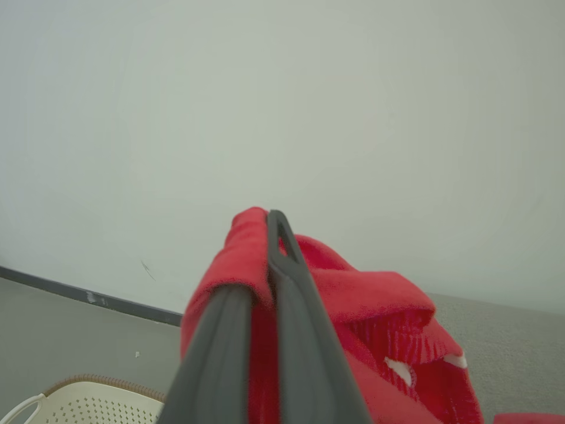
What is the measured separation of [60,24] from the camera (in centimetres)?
51.3

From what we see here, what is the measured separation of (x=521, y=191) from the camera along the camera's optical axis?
47.9cm

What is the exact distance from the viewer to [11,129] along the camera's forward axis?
637 millimetres

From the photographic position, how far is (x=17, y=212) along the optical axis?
745mm

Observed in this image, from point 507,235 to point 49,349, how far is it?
99.8 centimetres

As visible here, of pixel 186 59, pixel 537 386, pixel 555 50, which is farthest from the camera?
pixel 186 59

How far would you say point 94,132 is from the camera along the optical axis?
1.946 ft

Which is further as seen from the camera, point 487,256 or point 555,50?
point 487,256

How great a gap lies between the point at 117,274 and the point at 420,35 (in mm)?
833

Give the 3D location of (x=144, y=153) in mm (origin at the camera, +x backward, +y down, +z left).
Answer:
(-590, -123, 290)

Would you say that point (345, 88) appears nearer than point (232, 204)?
Yes

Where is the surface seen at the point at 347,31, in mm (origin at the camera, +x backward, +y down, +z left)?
(-437, -265, -95)

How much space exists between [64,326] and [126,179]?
46.1cm

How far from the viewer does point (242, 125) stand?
52.5 centimetres

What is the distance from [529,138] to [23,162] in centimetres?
103.4

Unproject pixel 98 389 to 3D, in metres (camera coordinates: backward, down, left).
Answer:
(-0.465, 0.306, 0.314)

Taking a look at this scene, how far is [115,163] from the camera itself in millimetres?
614

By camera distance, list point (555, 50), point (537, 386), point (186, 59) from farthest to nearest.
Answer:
point (186, 59) → point (555, 50) → point (537, 386)

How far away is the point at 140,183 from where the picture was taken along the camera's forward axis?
0.62 metres

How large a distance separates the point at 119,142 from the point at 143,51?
19.3 centimetres

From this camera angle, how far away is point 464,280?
1.834 feet

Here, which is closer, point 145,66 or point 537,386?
point 537,386

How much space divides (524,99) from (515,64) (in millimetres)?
50
